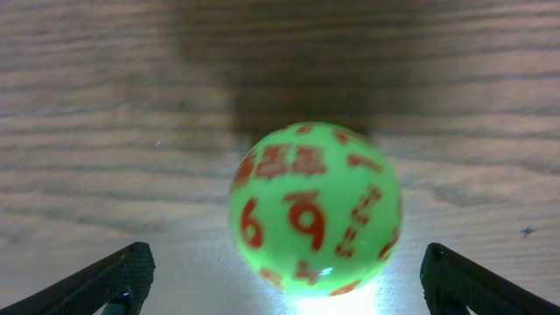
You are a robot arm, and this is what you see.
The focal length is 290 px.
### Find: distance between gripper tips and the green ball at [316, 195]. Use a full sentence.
The distance from the fingertips to the green ball at [316, 195] is 1.1 in.

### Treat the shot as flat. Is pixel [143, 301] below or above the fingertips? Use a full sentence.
Pixel [143, 301] appears below the fingertips in the shot.

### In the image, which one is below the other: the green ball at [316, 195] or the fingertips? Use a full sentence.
The fingertips appear below the green ball at [316, 195] in the image.

